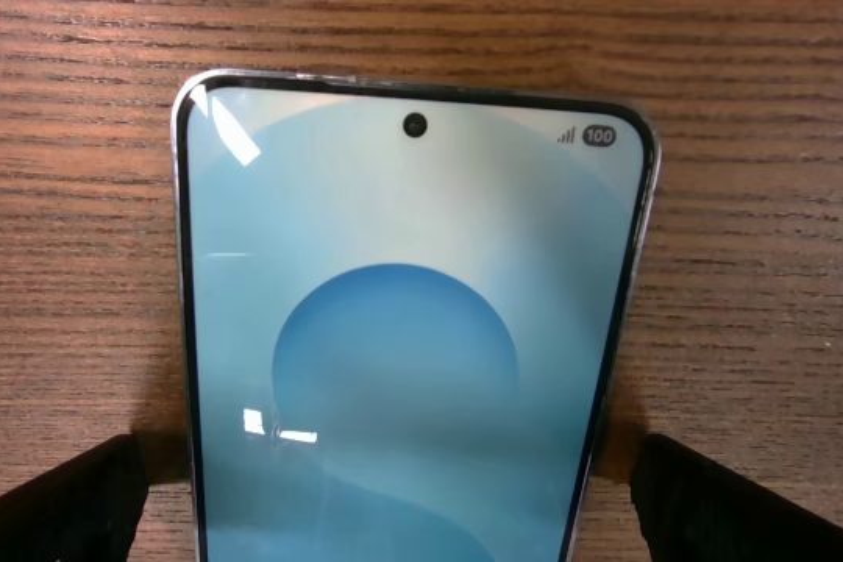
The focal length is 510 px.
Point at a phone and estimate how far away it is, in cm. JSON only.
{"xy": [414, 216], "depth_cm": 8.3}
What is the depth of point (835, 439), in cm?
9.6
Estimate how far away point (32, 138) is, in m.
0.080
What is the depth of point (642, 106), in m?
0.079
